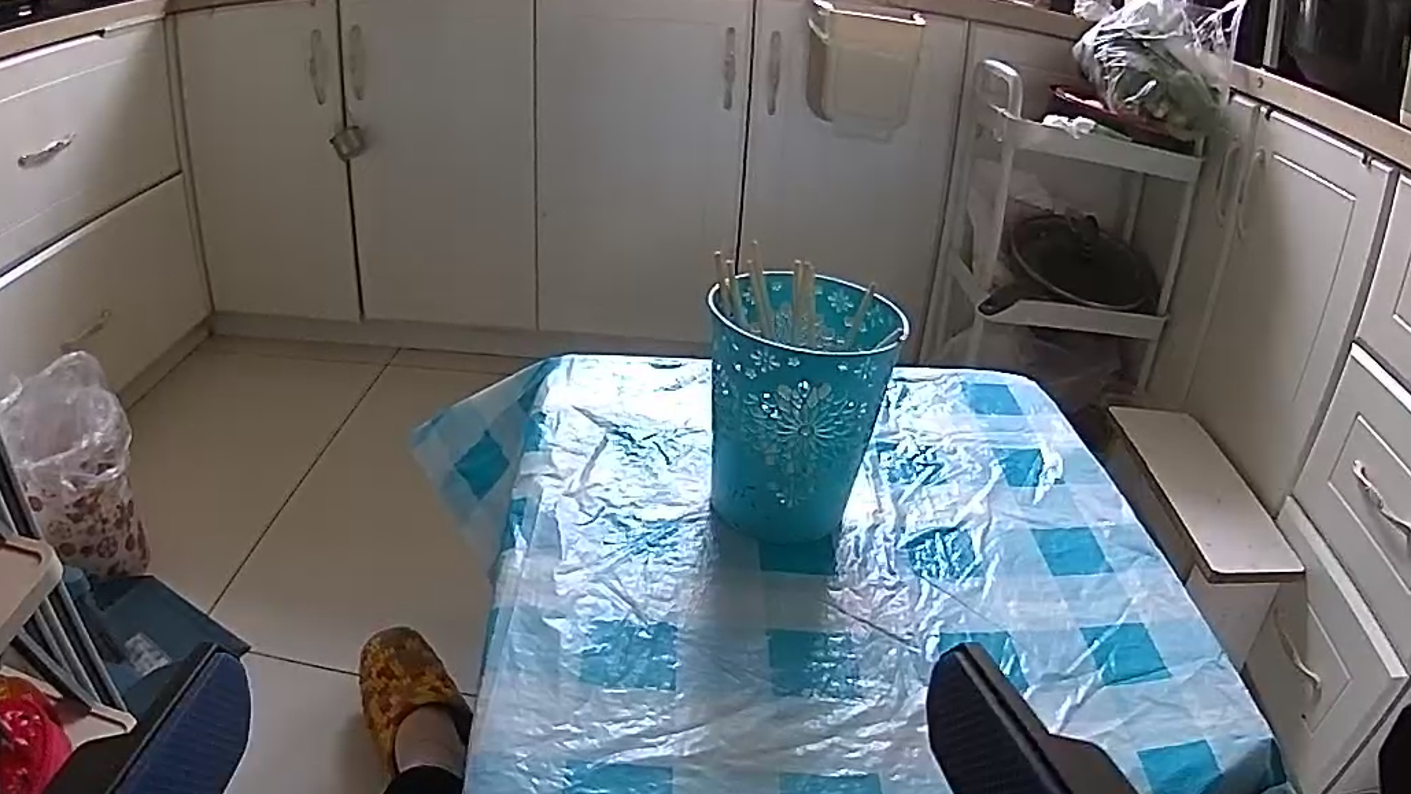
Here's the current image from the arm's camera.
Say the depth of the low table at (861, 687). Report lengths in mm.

About 474 millimetres from the camera.

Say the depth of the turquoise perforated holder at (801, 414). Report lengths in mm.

About 535 millimetres from the camera.

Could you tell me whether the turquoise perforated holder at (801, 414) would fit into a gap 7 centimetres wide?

Nope

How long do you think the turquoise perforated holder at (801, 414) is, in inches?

I'd put the turquoise perforated holder at (801, 414) at 8 inches.

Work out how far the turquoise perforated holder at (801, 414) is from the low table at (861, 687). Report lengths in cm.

18 centimetres

